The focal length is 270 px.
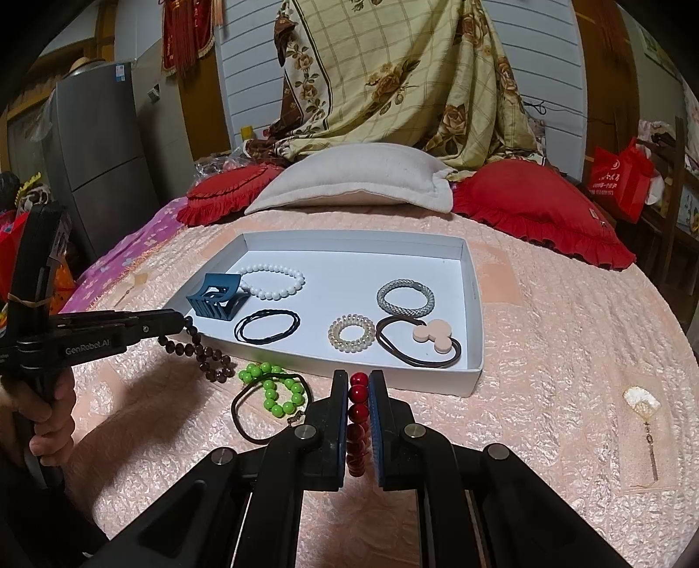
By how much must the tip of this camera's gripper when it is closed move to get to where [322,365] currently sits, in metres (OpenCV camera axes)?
(-0.023, 0.005, 0.072)

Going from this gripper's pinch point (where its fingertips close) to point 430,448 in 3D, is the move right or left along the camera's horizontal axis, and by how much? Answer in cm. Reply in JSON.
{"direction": "right", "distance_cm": 2.1}

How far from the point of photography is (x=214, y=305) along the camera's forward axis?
27.5 cm

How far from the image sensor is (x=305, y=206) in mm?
537

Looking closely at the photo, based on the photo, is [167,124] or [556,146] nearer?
[556,146]

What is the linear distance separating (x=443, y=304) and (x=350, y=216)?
289 mm

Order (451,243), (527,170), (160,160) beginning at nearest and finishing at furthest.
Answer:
(451,243)
(527,170)
(160,160)

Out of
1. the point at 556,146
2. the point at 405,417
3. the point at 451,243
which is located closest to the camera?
the point at 405,417

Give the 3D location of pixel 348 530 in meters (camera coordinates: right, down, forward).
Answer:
(-0.002, 0.133, 0.124)

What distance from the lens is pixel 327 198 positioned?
18.91 inches

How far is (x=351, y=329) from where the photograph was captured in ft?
0.84

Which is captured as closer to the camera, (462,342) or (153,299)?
(462,342)

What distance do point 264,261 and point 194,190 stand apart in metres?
0.47

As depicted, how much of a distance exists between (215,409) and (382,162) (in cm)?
46.7

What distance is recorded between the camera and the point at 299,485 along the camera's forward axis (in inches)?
2.26

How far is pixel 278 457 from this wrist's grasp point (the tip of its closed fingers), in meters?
0.07

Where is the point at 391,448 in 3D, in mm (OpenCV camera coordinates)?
(11, 40, 70)

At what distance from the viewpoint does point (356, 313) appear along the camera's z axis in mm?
273

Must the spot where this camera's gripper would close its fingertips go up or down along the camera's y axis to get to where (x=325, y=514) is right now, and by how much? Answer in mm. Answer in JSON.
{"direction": "down", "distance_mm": 91}

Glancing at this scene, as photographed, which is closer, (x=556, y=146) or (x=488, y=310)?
(x=488, y=310)

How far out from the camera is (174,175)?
4.589ft

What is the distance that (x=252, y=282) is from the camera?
342mm

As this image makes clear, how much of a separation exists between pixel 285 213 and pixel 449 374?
0.47 metres

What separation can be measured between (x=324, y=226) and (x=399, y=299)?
0.24m

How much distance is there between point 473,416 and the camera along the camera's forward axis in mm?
174

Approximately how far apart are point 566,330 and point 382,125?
0.89 meters

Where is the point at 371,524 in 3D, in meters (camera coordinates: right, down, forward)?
(0.012, 0.129, 0.126)
